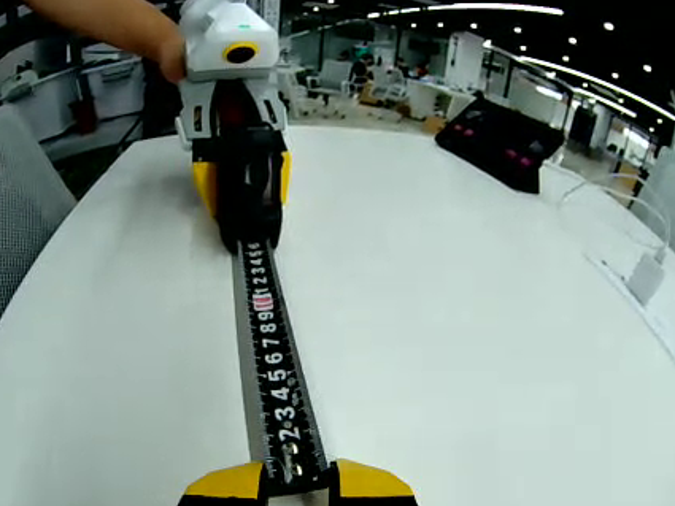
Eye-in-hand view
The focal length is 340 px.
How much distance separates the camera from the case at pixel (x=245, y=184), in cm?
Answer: 22.3 cm, roughly.
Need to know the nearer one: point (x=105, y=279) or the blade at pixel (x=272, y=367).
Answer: It looks like the blade at pixel (x=272, y=367) is nearer.
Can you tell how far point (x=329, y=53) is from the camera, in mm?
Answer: Point (x=329, y=53) sits about 4926 mm away.
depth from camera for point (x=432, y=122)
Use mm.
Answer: Estimated at 4017 mm.
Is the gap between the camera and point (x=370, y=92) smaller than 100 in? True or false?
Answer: False.
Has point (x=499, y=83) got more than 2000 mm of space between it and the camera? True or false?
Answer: True.
